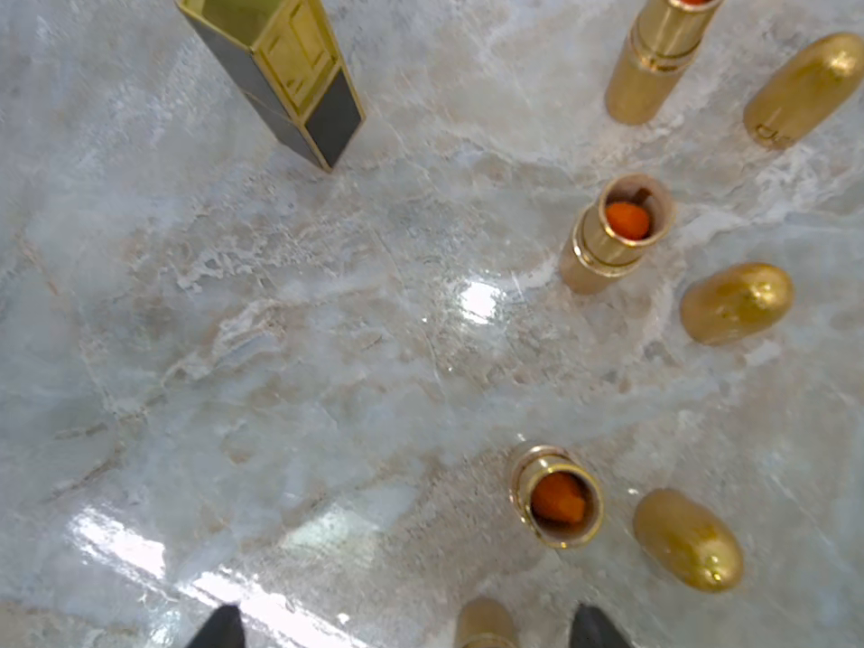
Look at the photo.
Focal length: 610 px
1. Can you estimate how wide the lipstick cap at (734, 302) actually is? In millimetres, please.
About 17mm
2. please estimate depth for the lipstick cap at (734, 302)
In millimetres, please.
About 158mm
